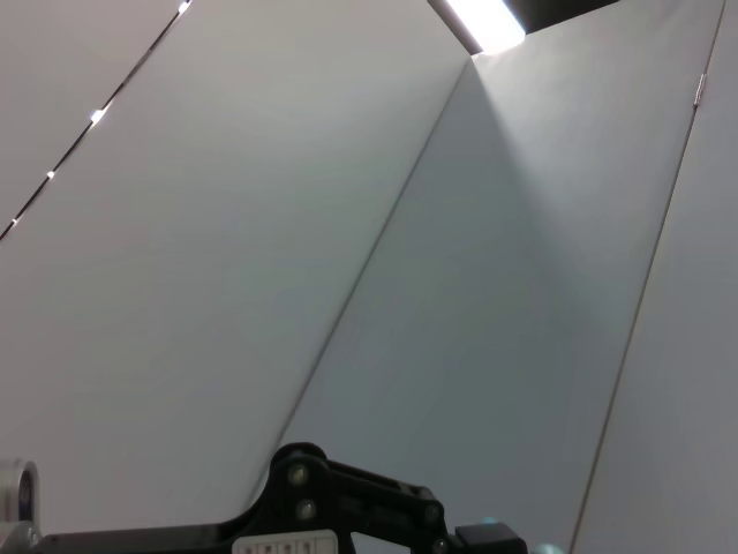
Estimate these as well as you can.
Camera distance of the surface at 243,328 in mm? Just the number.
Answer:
811
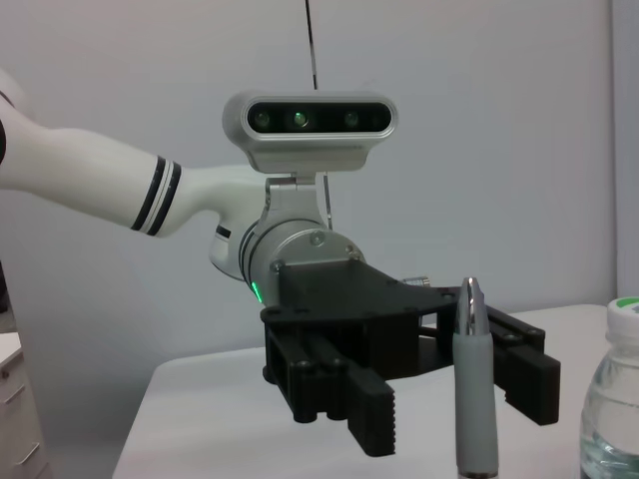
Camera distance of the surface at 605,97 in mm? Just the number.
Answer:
773
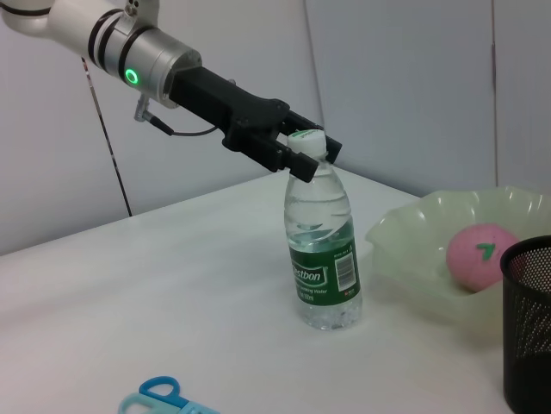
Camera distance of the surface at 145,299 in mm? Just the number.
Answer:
591
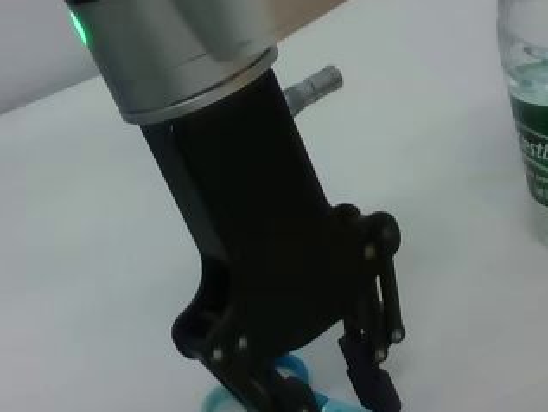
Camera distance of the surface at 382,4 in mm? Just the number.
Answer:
816
